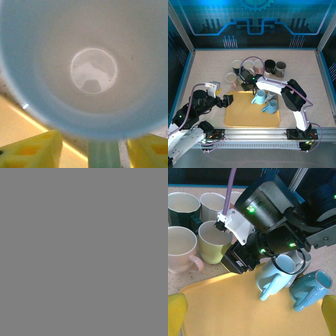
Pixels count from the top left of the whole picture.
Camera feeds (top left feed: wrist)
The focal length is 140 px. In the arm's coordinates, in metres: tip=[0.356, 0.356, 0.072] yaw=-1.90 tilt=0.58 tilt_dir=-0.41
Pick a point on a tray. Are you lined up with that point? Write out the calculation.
Tray: pixel (4, 122)
Going straight down, the gripper lands at: (91, 124)
Error right in the picture ≈ -0.090 m
Error up in the picture ≈ 0.002 m
Picture right, in the arm's axes = (cos(yaw), sin(yaw)) = (cos(-1.90), sin(-1.90)) = (-0.323, -0.946)
Picture up, in the arm's axes = (-sin(yaw), cos(yaw)) = (0.946, -0.323)
Move = error right × picture right + error up × picture up = -0.090 × (-0.323, -0.946) + 0.002 × (0.946, -0.323) = (0.031, 0.084) m
New position = tip + move = (0.356, 0.356) + (0.031, 0.084) = (0.387, 0.440) m
Distance to move = √(0.031² + 0.084²) = 0.090 m
Lined up (within 0.02 m)? 0.090 ≥ 0.02, so no
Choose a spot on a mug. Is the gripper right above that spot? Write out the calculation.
Mug: pixel (93, 70)
Going straight down, the gripper lands at: (91, 124)
Error right in the picture ≈ 0.002 m
Error up in the picture ≈ 0.056 m
Picture right, in the arm's axes = (cos(yaw), sin(yaw)) = (cos(-1.90), sin(-1.90)) = (-0.323, -0.946)
Picture up, in the arm's axes = (-sin(yaw), cos(yaw)) = (0.946, -0.323)
Move = error right × picture right + error up × picture up = 0.002 × (-0.323, -0.946) + 0.056 × (0.946, -0.323) = (0.052, -0.020) m
New position = tip + move = (0.356, 0.356) + (0.052, -0.020) = (0.408, 0.336) m
Distance to move = √(0.052² + (-0.020)²) = 0.056 m
Lined up (within 0.02 m)? 0.056 ≥ 0.02, so no
